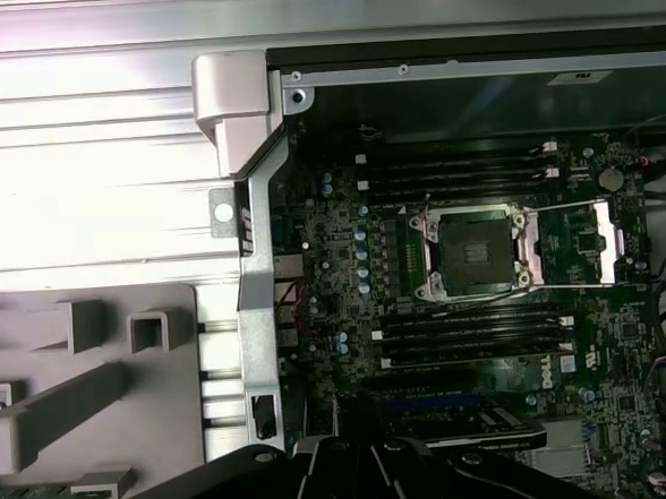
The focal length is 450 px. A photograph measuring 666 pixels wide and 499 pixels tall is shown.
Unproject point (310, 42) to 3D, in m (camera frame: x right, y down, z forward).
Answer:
(-0.019, -0.173, 0.378)

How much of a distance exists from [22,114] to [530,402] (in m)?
0.479

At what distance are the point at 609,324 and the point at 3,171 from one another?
1.686 ft

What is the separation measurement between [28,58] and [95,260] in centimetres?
18.0

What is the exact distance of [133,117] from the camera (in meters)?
0.373

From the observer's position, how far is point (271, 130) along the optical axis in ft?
0.682

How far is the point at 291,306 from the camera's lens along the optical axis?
0.336 meters

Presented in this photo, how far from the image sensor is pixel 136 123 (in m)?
0.372

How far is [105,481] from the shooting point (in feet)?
1.106

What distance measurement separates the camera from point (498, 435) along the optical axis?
0.286m

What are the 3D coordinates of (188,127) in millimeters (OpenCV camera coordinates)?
(-120, -102, 373)

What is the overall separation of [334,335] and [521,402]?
16.0cm

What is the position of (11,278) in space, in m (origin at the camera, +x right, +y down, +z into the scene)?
(-0.267, 0.025, 0.365)

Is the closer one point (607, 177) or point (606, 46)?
point (606, 46)

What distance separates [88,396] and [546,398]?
1.136 feet

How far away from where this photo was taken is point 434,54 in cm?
21.0

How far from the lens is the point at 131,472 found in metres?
0.355

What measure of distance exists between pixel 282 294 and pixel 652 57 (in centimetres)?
25.1

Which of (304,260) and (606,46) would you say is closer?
(606,46)

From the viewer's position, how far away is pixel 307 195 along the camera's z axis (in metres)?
0.355
